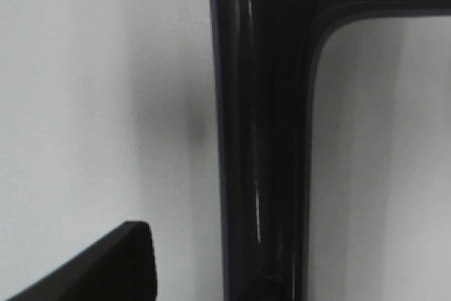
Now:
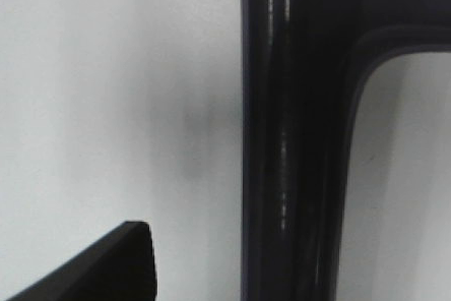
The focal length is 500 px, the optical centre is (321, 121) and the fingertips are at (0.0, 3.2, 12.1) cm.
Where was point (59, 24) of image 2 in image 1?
[58, 23]
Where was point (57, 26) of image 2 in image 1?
[56, 25]
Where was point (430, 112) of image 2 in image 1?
[386, 82]
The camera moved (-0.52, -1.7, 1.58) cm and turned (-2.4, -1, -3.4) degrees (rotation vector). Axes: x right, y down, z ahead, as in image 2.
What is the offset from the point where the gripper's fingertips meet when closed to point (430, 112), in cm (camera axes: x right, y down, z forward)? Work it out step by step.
Same point in image 1: (386, 82)
Lens distortion: small
With the camera's turn undone = (386, 82) rotated by (2.4, 1, 3.4) degrees = (398, 65)
Parallax in y = 65 − 112 = -47 px
Pixels from centre = 65 − 121 = -56 px
Depth = (focal length × move down − pixels from centre × move ahead) / parallax = (500 × (-1.7) − (-56) × 1.58) / (-47) = (-850 − (-88.48)) / (-47) = -761.52 / (-47) = 16.2 cm
Right of the camera = (x − centre x) × depth / focal length = (430 − 321) × 16.2 / 500 = 3.5 cm
Down from the camera = (y − centre y) × depth / focal length = (112 − 121) × 16.2 / 500 = -0.3 cm
From the fingertips = (right, down, depth) − fingertips = (3.5, -0.3, 16.2) − (0.0, 3.2, 12.1) = (3.5, -3.5, 4.1) cm
Between the fingers? no
